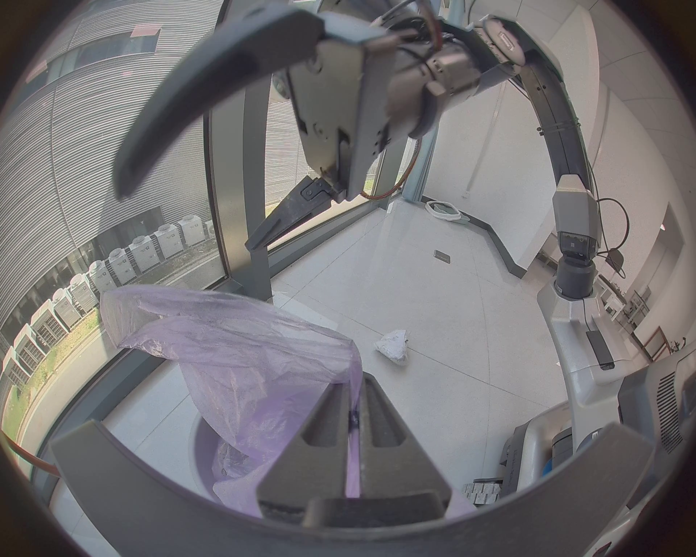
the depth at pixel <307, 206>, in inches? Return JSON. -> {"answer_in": 4.8}
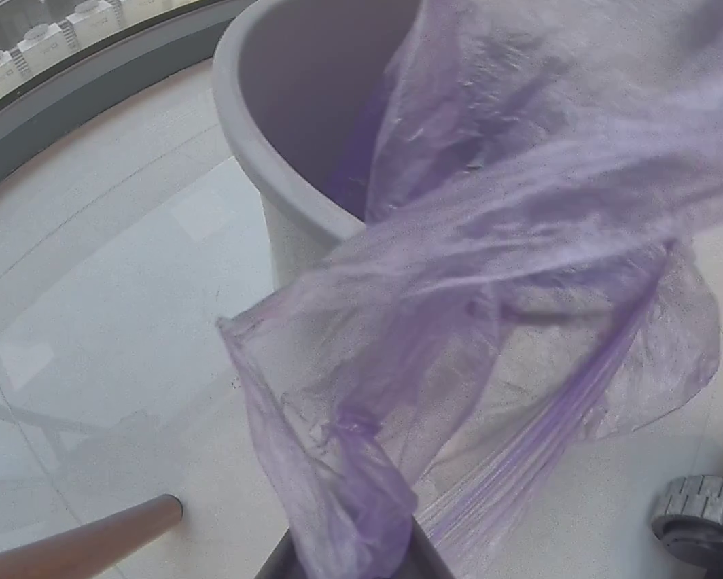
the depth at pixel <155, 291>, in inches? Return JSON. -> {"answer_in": 12.0}
